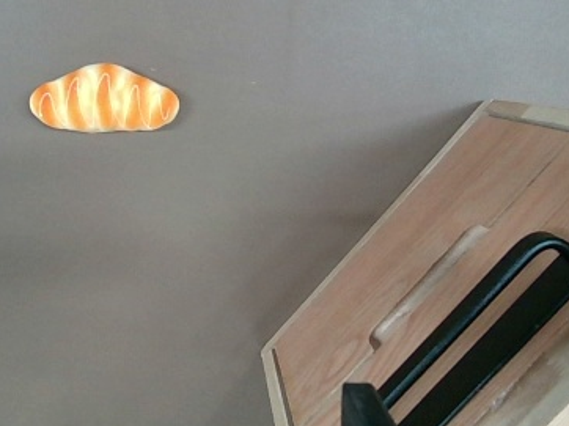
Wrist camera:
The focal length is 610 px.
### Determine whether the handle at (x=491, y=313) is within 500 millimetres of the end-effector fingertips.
Yes

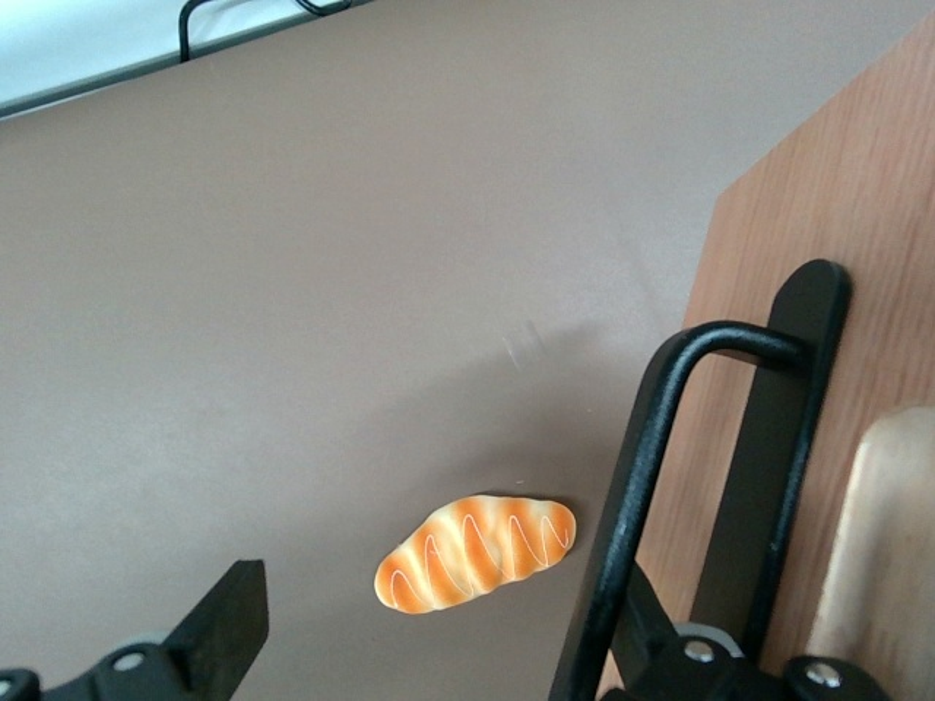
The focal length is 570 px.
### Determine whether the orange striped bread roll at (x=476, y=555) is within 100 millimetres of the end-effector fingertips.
No

